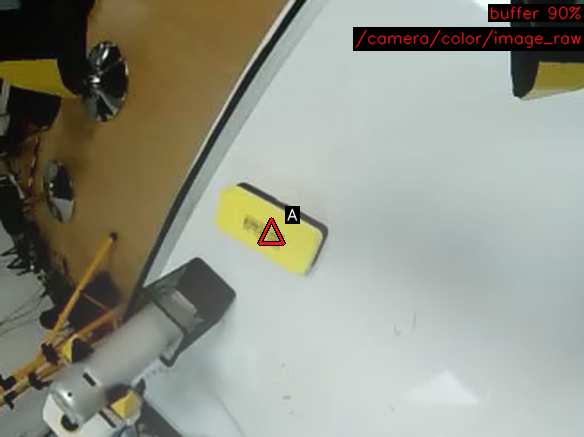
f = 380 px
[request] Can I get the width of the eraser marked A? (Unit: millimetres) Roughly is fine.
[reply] Approximately 55mm.
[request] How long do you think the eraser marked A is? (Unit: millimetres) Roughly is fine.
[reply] Approximately 117mm.
